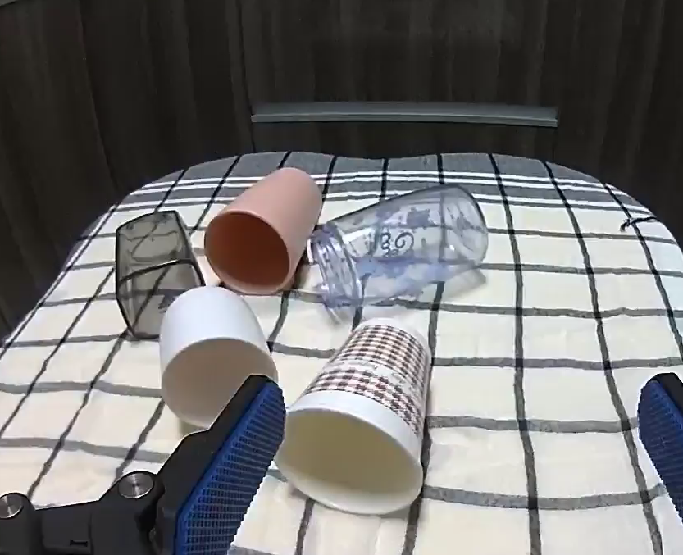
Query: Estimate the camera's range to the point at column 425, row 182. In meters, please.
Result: roughly 0.522 meters
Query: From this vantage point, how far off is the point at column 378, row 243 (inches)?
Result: roughly 13.5 inches
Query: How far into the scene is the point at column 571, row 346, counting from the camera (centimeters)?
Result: roughly 31.5 centimeters
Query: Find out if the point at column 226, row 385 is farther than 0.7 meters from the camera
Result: no
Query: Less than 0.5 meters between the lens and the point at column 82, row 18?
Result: no
